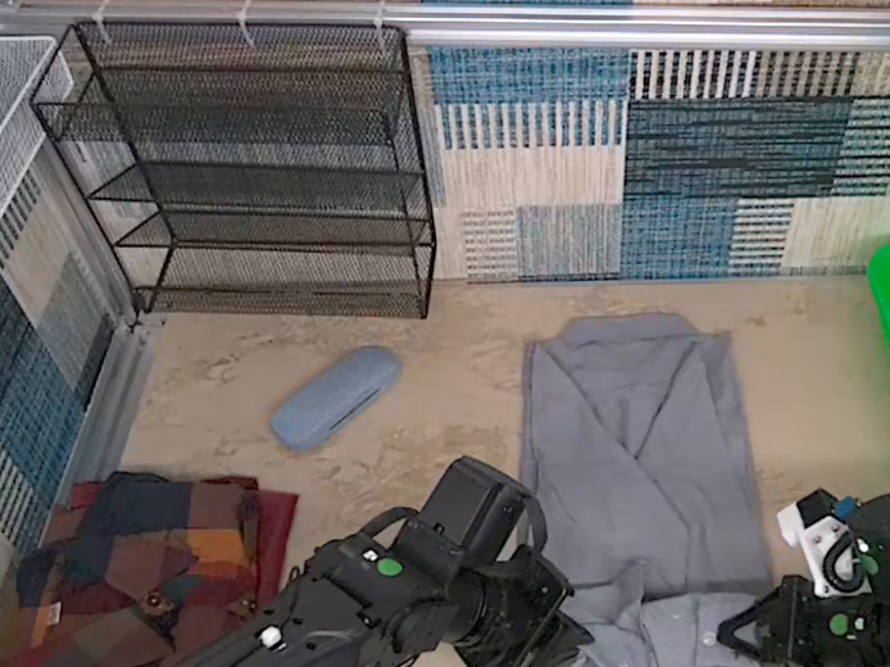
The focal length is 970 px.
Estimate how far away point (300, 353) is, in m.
1.183
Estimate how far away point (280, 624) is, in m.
0.544
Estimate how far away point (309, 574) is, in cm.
58.7
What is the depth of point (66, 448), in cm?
113.7
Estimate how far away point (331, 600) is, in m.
0.573
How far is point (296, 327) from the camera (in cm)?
119.8
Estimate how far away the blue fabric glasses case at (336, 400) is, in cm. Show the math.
Actual size ≈ 17.2 cm
Opposite edges: (279, 447), (393, 352)
Size in pixels = √((393 - 279)² + (447 - 352)²) = 148 px
Depth = focal length × actual size / size in pixels = 970 × 17.2 / 148 = 112.7 cm
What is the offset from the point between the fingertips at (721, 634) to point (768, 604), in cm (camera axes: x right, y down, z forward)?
3.0, -3.4, -4.2
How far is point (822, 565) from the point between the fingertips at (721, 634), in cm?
11.5
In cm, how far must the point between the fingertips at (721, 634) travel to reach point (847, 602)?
12.8
